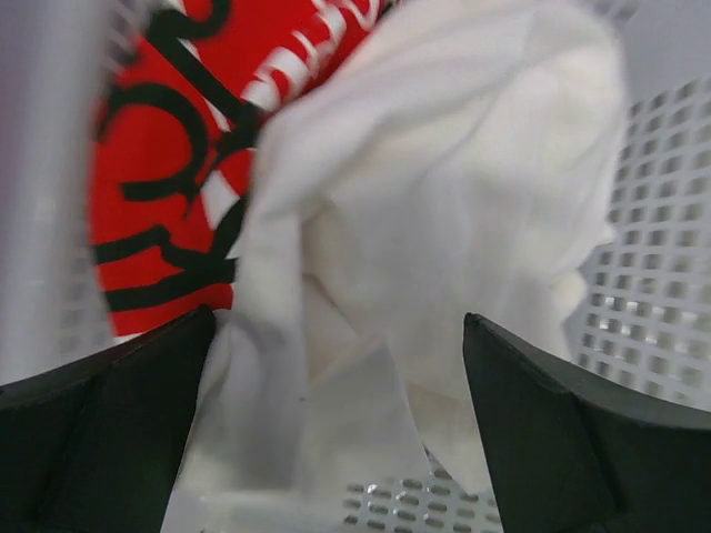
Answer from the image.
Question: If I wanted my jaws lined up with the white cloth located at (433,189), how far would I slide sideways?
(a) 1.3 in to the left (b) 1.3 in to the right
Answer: (b)

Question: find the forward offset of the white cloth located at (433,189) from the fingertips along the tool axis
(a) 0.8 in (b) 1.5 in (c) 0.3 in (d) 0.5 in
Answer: (b)

